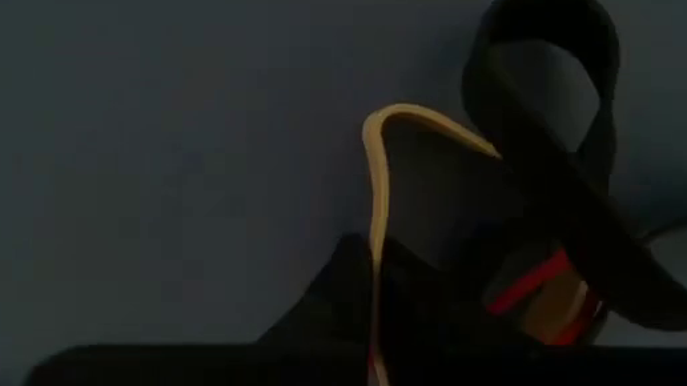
the surface at [79, 224] depth from viewpoint	11.7 cm
3D dist the surface at [398, 176] to the surface at [340, 148]	1.7 cm
the surface at [633, 153] camera distance	10.9 cm
front-most of the surface at [227, 318], the surface at [434, 27]	The surface at [434, 27]
